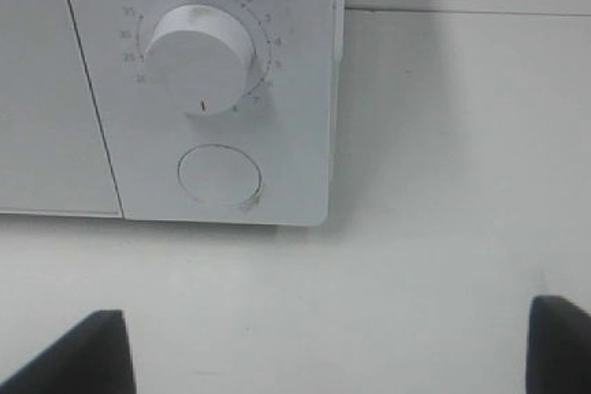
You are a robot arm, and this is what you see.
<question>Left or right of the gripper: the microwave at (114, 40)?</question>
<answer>Should be left.</answer>
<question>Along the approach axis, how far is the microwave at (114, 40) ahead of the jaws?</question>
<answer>Something like 6 in.</answer>
